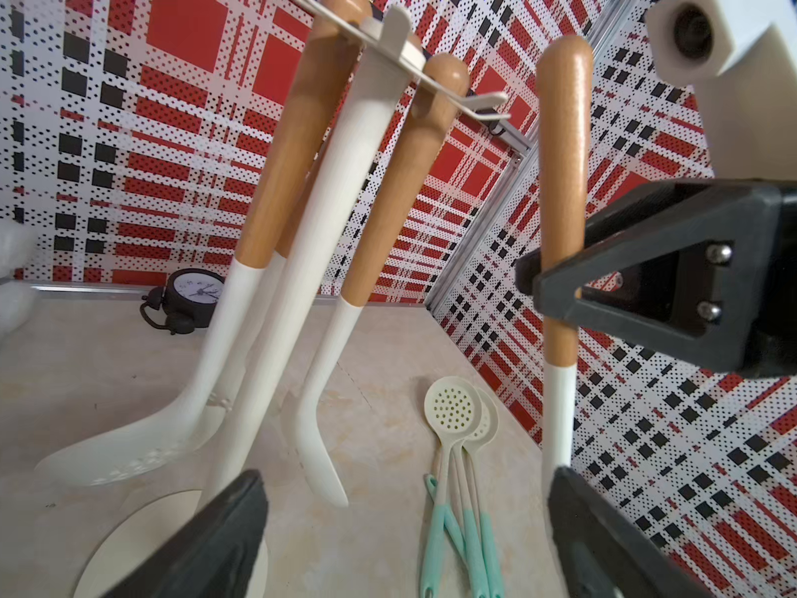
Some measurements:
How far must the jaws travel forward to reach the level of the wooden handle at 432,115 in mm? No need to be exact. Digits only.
108
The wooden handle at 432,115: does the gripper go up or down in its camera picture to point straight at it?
up
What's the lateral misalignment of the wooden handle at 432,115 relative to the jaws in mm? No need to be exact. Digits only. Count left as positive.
-12
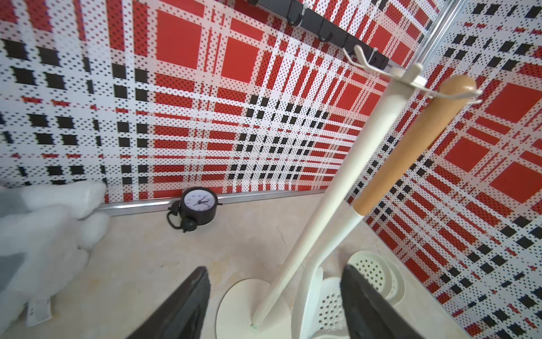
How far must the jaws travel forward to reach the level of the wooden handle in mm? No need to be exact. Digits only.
72
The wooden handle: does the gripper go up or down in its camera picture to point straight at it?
up
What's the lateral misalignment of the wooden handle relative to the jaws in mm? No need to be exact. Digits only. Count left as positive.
-113
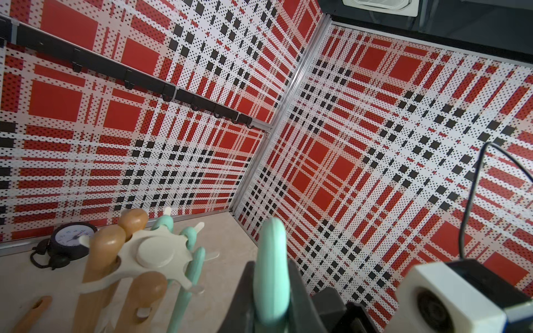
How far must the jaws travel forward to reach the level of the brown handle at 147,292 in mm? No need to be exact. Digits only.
10
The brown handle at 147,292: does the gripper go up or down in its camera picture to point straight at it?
down
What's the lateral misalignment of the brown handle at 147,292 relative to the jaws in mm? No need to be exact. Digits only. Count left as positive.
78
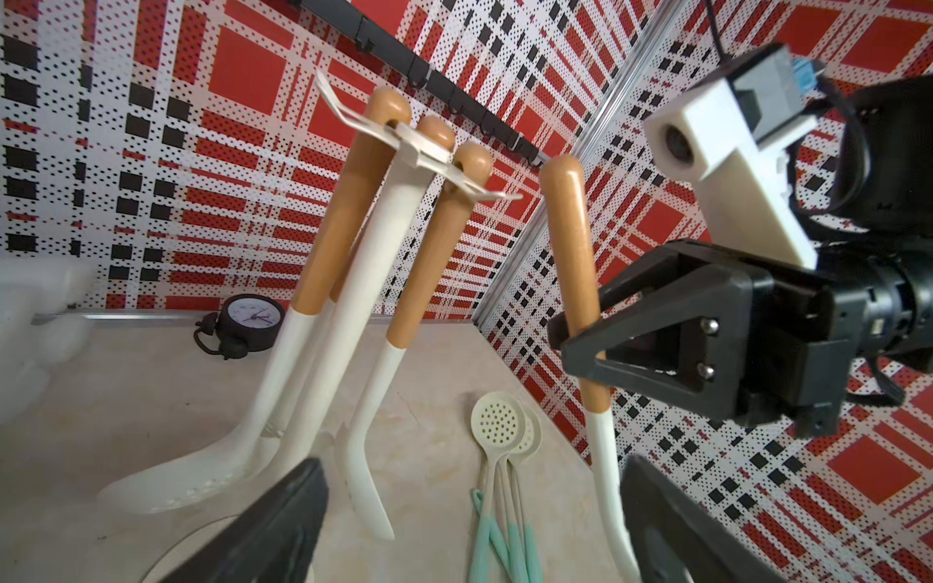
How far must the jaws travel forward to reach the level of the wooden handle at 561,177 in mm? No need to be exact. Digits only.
76
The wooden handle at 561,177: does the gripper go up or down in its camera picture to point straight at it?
up
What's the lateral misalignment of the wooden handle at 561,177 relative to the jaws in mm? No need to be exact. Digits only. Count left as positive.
-37
